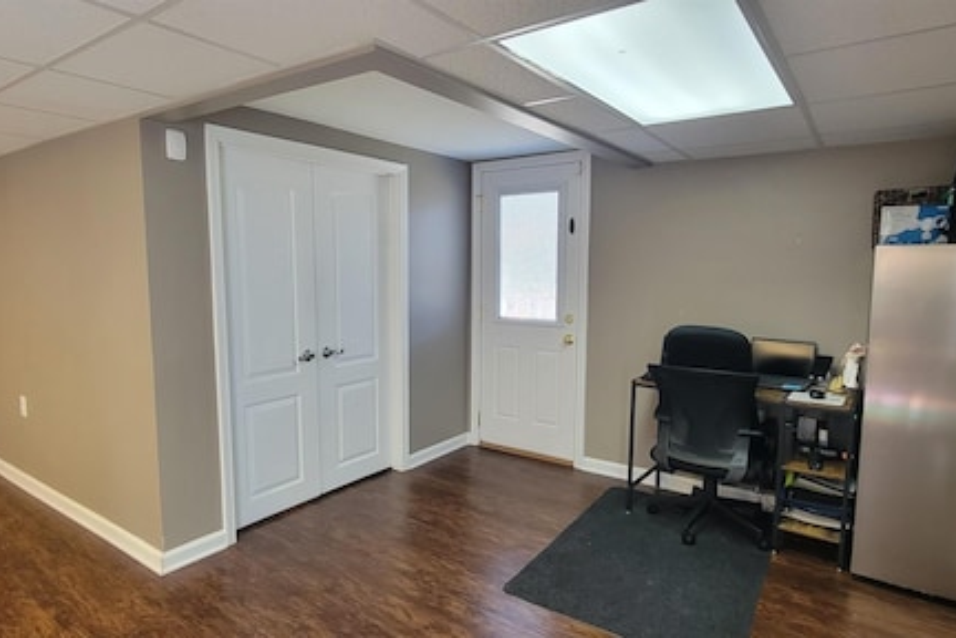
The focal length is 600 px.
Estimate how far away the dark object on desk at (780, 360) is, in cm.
333.0
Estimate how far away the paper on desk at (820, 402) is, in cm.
280.7
